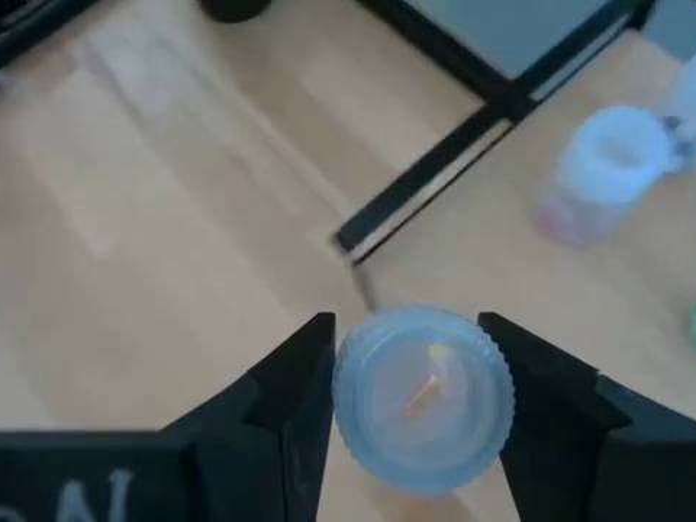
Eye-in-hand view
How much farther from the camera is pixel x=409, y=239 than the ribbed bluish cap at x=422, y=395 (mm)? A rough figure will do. Roughly 139 mm.
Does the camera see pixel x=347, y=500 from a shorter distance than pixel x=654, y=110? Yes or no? No.
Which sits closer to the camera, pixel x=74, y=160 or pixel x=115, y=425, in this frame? Pixel x=115, y=425.
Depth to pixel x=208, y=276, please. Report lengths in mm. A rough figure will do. Roughly 385 mm.
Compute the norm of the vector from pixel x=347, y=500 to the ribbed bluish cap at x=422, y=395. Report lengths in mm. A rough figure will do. Roughly 281 mm.
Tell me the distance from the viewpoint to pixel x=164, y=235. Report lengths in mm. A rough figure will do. Roughly 400 mm.
